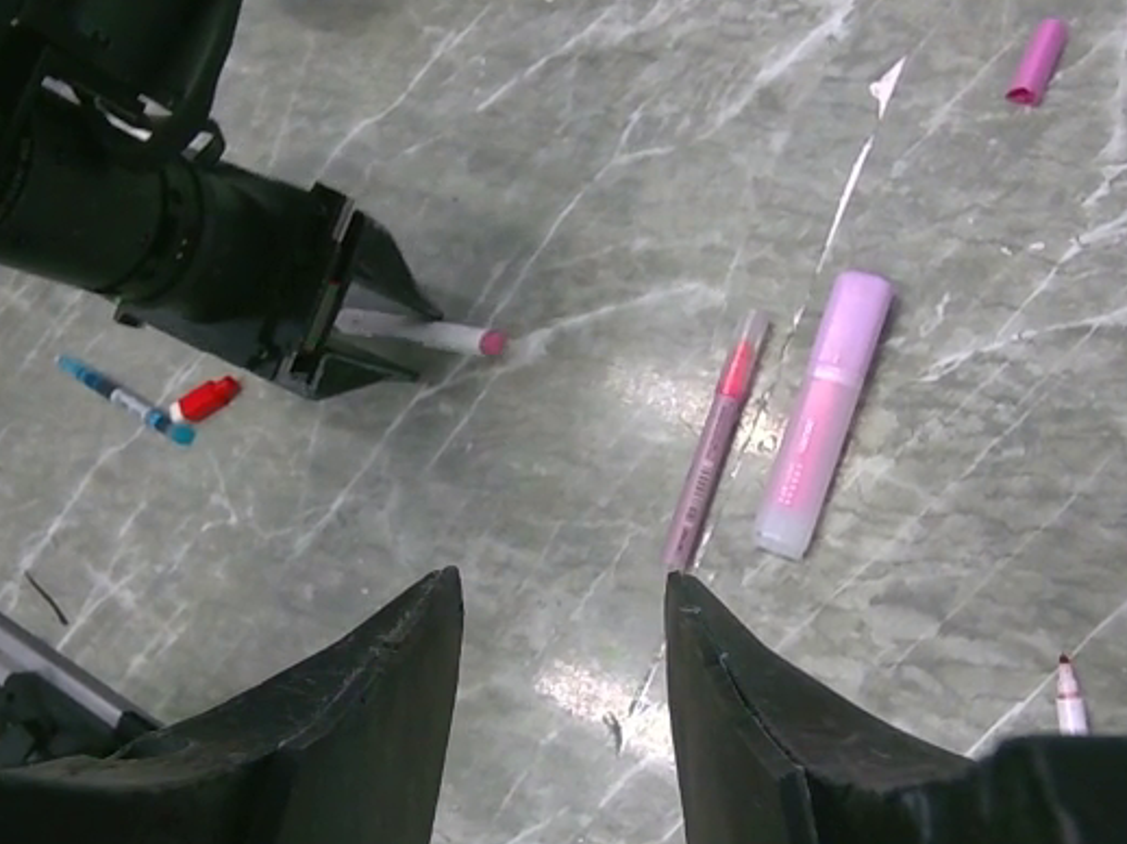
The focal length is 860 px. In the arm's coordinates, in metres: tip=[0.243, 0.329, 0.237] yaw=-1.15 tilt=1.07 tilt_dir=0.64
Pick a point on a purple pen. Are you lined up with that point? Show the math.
Purple pen: pixel (734, 386)
Spot straight below the gripper: (780, 608)
Gap right in the image ≈ -0.014 m
Gap up in the image ≈ 0.093 m
Image right, in the arm's axes = (cos(yaw), sin(yaw)) = (cos(-1.15), sin(-1.15)) = (0.408, -0.913)
Image up, in the arm's axes = (-sin(yaw), cos(yaw)) = (0.913, 0.408)
Move = gap right × image right + gap up × image up = -0.014 × (0.408, -0.913) + 0.093 × (0.913, 0.408) = (0.079, 0.051) m
New position = tip + move = (0.243, 0.329) + (0.079, 0.051) = (0.322, 0.380) m
Distance to move = √(0.079² + 0.051²) = 0.094 m
Lined up (within 0.02 m)? 0.094 ≥ 0.02, so no
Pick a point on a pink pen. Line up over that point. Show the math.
Pink pen: pixel (860, 299)
Spot straight below the gripper: (780, 608)
Gap right in the image ≈ 0.038 m
Gap up in the image ≈ 0.122 m
Image right, in the arm's axes = (cos(yaw), sin(yaw)) = (cos(-1.15), sin(-1.15)) = (0.408, -0.913)
Image up, in the arm's axes = (-sin(yaw), cos(yaw)) = (0.913, 0.408)
Move = gap right × image right + gap up × image up = 0.038 × (0.408, -0.913) + 0.122 × (0.913, 0.408) = (0.127, 0.015) m
New position = tip + move = (0.243, 0.329) + (0.127, 0.015) = (0.370, 0.344) m
Distance to move = √(0.127² + 0.015²) = 0.128 m
Already lined up (within 0.02 m)? 0.128 ≥ 0.02, so no
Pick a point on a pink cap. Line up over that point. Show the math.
Pink cap: pixel (1047, 42)
Spot straight below the gripper: (780, 608)
Gap right in the image ≈ 0.114 m
Gap up in the image ≈ 0.222 m
Image right, in the arm's axes = (cos(yaw), sin(yaw)) = (cos(-1.15), sin(-1.15)) = (0.408, -0.913)
Image up, in the arm's axes = (-sin(yaw), cos(yaw)) = (0.913, 0.408)
Move = gap right × image right + gap up × image up = 0.114 × (0.408, -0.913) + 0.222 × (0.913, 0.408) = (0.249, -0.014) m
New position = tip + move = (0.243, 0.329) + (0.249, -0.014) = (0.492, 0.315) m
Distance to move = √(0.249² + (-0.014)²) = 0.249 m
Already lined up (within 0.02 m)? 0.249 ≥ 0.02, so no
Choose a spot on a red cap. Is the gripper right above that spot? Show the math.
Red cap: pixel (212, 396)
Spot straight below the gripper: (780, 608)
Gap right in the image ≈ -0.299 m
Gap up in the image ≈ 0.114 m
Image right, in the arm's axes = (cos(yaw), sin(yaw)) = (cos(-1.15), sin(-1.15)) = (0.408, -0.913)
Image up, in the arm's axes = (-sin(yaw), cos(yaw)) = (0.913, 0.408)
Move = gap right × image right + gap up × image up = -0.299 × (0.408, -0.913) + 0.114 × (0.913, 0.408) = (-0.018, 0.319) m
New position = tip + move = (0.243, 0.329) + (-0.018, 0.319) = (0.225, 0.648) m
Distance to move = √((-0.018)² + 0.319²) = 0.320 m
Lined up (within 0.02 m)? 0.320 ≥ 0.02, so no
